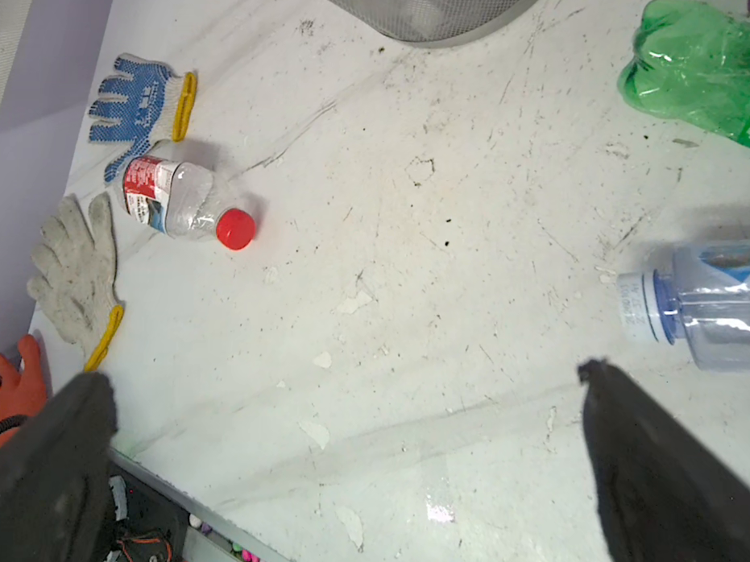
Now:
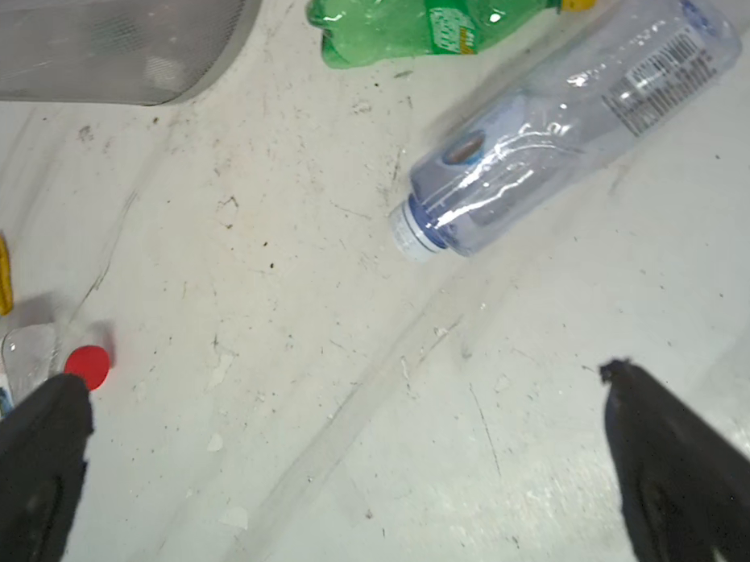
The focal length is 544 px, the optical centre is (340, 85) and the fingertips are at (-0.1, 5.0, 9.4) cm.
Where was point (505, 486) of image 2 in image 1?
out of view
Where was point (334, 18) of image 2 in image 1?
[660, 57]
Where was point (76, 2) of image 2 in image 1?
out of view
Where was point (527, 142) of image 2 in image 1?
out of view
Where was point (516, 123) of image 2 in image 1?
out of view
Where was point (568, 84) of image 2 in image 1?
out of view
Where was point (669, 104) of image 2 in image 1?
out of view
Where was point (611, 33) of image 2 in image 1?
out of view
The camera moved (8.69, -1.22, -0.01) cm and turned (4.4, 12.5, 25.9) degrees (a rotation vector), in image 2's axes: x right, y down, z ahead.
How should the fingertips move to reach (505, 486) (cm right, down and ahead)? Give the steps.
Same point in image 1: out of view, so can't triangulate
Depth: about 29.3 cm
Right of the camera: about 8.9 cm
Down from the camera: about 20.3 cm
From the fingertips = (right, down, depth) - fingertips = (8.9, 20.3, 29.3) - (-0.1, 5.0, 9.4) = (9.0, 15.3, 19.9) cm
If I closed now, would that point be between the fingertips? no
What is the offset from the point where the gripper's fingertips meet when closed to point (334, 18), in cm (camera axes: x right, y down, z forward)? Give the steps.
Same point in image 1: (660, 57)
Lens distortion: small
Without the rotation = (660, 57) rotated by (-4.4, -12.5, -25.9) degrees = (488, -1)
Disparity in x = 488 - 334 = 154 px
Pixels from centre = 488 - 340 = 148 px
Depth = (focal length * move right - pixels from centre * move ahead) / disparity = (544 * 8.69 - 148 * (-0.01)) / 154 = (4727.36 - (-1.48)) / 154 = 4728.84 / 154 = 30.7 cm
Right of the camera: about -0.3 cm
Down from the camera: about -3.5 cm
From the fingertips = (right, down, depth) - fingertips = (-0.3, -3.5, 30.7) - (-0.1, 5.0, 9.4) = (-0.2, -8.5, 21.3) cm
If I closed now, would that point be between the fingertips? no
